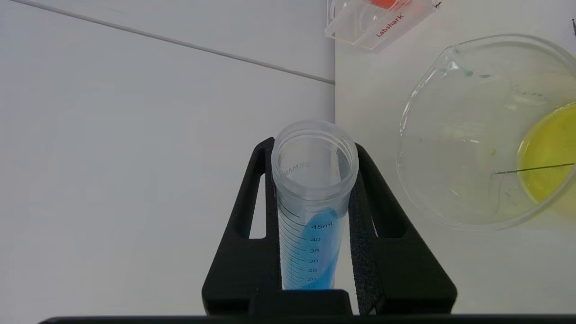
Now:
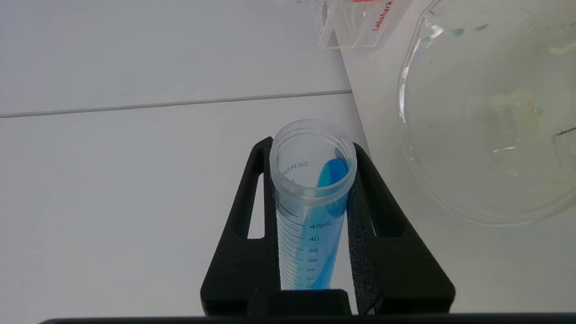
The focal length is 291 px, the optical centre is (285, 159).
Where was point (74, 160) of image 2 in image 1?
[30, 64]
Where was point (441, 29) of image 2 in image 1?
[456, 66]
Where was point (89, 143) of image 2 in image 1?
[52, 50]
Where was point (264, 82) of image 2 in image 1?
[257, 47]
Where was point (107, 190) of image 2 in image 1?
[64, 107]
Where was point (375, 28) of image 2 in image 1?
[379, 34]
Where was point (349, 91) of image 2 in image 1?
[333, 82]
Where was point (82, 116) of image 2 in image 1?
[48, 16]
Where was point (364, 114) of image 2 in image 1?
[340, 108]
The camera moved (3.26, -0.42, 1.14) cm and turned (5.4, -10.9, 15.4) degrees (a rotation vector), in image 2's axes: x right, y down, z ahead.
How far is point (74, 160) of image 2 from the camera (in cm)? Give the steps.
Same point in image 1: (30, 64)
Lens distortion: small
Without the rotation = (30, 64) rotated by (-5.4, 10.9, -15.4) degrees = (107, 157)
Shift in x = 107 − 74 = 33 px
Pixels from centre = 107 − 285 = -178 px
Depth = (focal length × move right − pixels from centre × move ahead) / shift = (291 × 3.26 − (-178) × 1.14) / 33 = (948.66 − (-202.92)) / 33 = 1151.58 / 33 = 34.9 cm
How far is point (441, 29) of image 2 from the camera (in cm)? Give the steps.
Same point in image 1: (456, 66)
Lens distortion: small
Without the rotation = (456, 66) rotated by (-5.4, 10.9, -15.4) degrees = (500, 32)
Shift in x = 500 − 441 = 59 px
Pixels from centre = 500 − 285 = 215 px
Depth = (focal length × move right − pixels from centre × move ahead) / shift = (291 × 3.26 − 215 × 1.14) / 59 = (948.66 − 245.1) / 59 = 703.56 / 59 = 11.9 cm
